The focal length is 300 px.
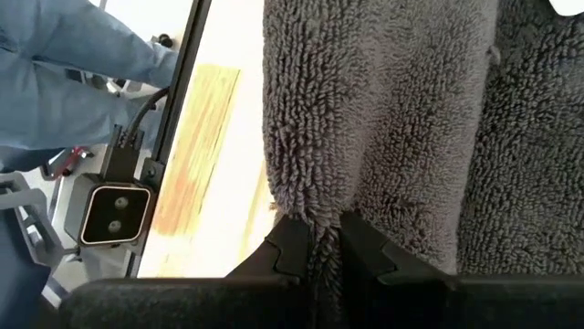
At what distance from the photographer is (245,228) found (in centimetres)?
21.2

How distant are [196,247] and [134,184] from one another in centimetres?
7.0

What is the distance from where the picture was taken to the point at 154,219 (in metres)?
0.250

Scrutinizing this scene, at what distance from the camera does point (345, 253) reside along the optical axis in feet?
0.255

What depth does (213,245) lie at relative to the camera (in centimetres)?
22.2

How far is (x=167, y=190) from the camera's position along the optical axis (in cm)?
24.7

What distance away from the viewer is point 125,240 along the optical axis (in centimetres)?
23.4

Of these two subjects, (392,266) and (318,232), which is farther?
(318,232)

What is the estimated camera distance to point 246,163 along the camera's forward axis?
218 millimetres

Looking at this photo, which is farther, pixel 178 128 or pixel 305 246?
pixel 178 128

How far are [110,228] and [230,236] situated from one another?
0.090m

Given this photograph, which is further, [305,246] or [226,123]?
[226,123]

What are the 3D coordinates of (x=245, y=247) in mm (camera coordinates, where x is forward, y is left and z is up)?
(210, 33, -58)

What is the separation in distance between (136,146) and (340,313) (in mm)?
207

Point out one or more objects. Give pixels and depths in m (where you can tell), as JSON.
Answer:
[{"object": "towel", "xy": [383, 119]}, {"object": "dark frame rail", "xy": [187, 55], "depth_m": 0.252}, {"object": "pale wooden table", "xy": [197, 145], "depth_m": 0.238}]

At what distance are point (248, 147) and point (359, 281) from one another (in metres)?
0.163

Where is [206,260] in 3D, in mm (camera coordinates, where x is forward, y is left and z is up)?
(224, 64, -71)

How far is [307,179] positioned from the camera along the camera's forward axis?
3.71 inches
